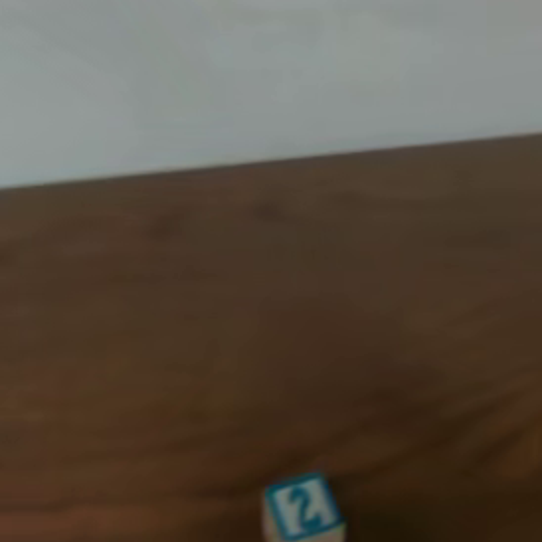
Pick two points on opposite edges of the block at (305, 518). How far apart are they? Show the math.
Physical span ~ 3.5 cm
Opposite edges: (264, 518), (341, 518)
Apparent span = 341 - 264 = 77 px
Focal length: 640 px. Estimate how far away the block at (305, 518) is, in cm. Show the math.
Distance from the camera = focal length * physical span / apparent span = 640 * 3.5 / 77 = 29.1 cm
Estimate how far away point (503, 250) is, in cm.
48.8
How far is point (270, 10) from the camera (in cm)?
53.8
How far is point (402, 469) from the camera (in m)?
0.342
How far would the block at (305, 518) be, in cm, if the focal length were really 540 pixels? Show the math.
Distance from the camera = focal length * physical span / apparent span = 540 * 3.5 / 77 = 24.5 cm
